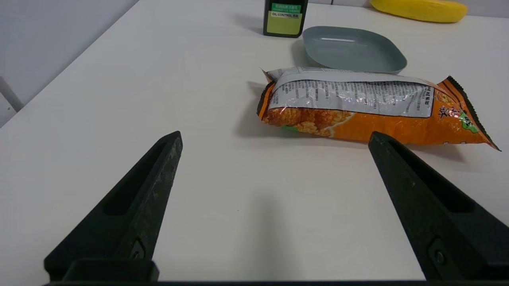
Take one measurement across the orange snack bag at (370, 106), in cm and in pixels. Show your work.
Physical span ≈ 21.1 cm
Endpoints: (259, 99), (476, 113)
Apparent span = √((476 - 259)² + (113 - 99)²) = 217 px
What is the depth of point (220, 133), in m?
0.254
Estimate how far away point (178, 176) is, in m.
0.214
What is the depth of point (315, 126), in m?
0.233
